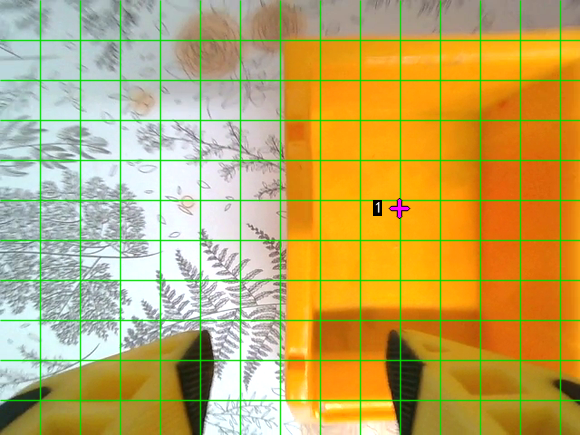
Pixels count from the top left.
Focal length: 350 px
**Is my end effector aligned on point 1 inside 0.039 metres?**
Nope.

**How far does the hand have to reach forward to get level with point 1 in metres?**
Close to 0.119 metres.

